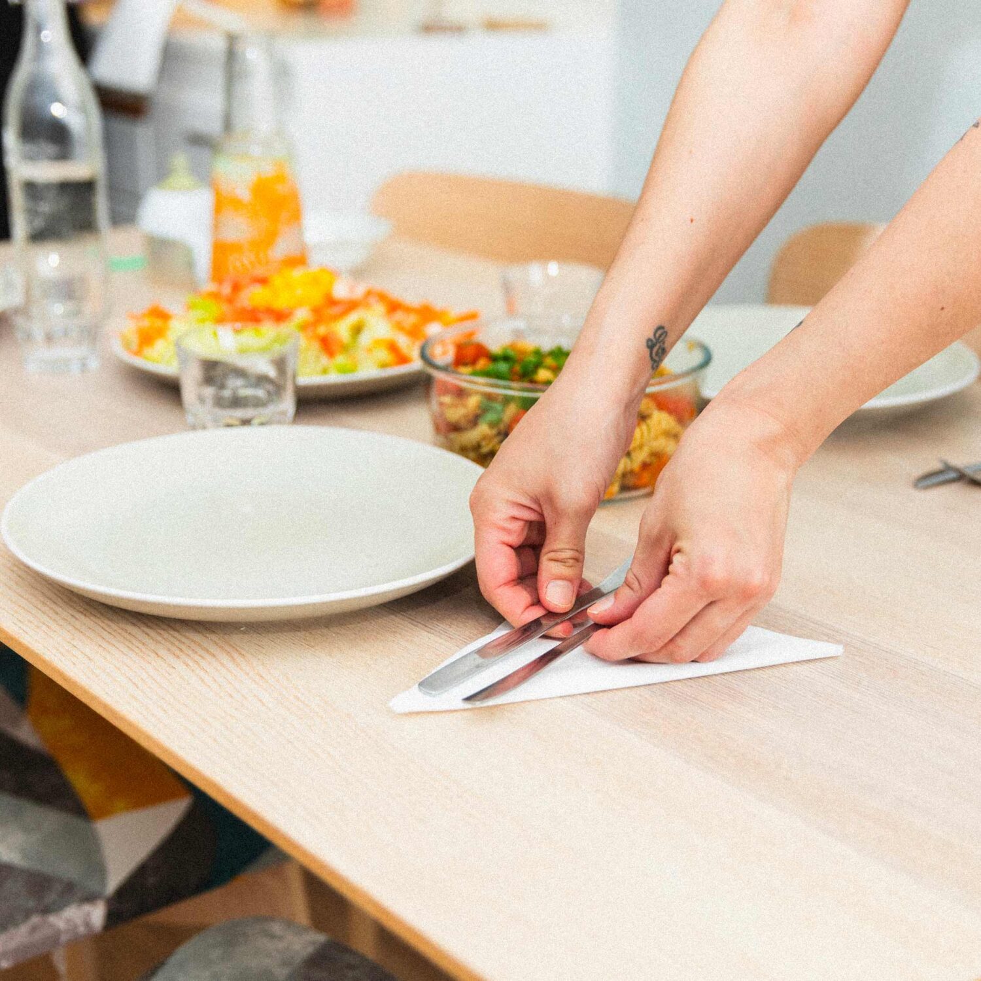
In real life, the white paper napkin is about 0.24m long.
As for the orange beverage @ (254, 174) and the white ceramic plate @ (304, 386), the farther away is the orange beverage.
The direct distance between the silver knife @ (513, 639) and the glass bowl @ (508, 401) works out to 0.23m.
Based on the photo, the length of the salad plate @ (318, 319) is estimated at 0.26m.
